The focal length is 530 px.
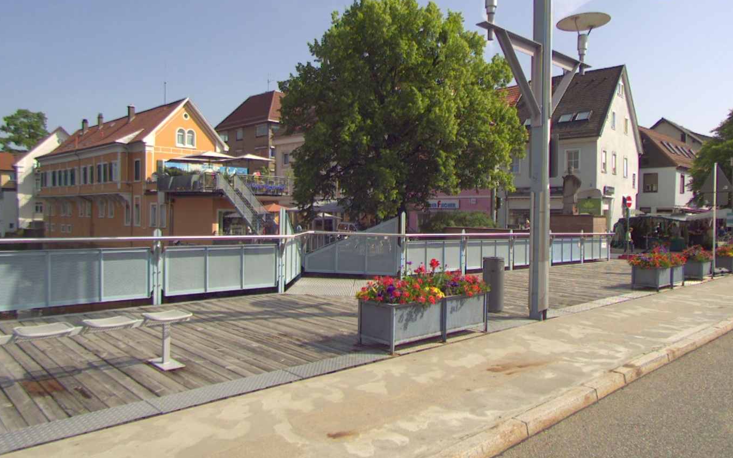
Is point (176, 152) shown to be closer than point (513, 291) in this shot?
No

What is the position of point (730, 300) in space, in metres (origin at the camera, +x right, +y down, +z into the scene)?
(6.50, 1.23, 9.76)

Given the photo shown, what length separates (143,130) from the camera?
46421 mm

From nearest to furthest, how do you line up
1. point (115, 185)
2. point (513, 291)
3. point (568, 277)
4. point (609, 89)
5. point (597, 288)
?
point (513, 291), point (597, 288), point (568, 277), point (609, 89), point (115, 185)

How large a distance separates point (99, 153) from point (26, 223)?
3326 cm

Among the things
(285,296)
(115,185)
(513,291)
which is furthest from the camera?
(115,185)

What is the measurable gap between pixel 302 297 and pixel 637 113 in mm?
42945

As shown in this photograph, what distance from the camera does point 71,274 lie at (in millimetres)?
7082

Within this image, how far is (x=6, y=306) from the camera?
21.5ft

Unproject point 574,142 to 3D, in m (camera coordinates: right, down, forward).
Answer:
(14.63, -5.93, 37.93)

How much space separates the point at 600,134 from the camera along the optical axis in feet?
120

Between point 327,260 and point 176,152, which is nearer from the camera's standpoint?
point 327,260

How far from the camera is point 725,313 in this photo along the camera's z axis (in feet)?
27.5

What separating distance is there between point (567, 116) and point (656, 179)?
558 inches

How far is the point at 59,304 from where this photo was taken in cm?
690

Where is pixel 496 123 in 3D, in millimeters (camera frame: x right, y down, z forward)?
(6649, -5206, 27494)

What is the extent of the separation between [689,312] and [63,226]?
6430 cm

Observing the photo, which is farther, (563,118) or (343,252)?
(563,118)

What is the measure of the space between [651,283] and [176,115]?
145ft

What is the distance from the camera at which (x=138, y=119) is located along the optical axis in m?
51.4

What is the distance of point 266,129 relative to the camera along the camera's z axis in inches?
2805

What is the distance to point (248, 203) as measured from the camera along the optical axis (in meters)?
37.0

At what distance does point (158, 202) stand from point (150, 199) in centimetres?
149
